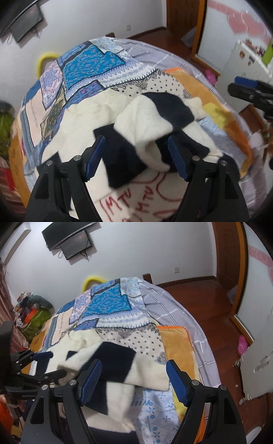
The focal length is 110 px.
Of the two, the bed at (x=170, y=307) and the point at (x=175, y=271), the one nearest the camera is the bed at (x=170, y=307).
Of the two, the point at (x=112, y=373) and the point at (x=81, y=304), the one nearest the camera is the point at (x=112, y=373).
Of the two, the point at (x=198, y=287) and the point at (x=71, y=256), the one nearest the camera is the point at (x=71, y=256).
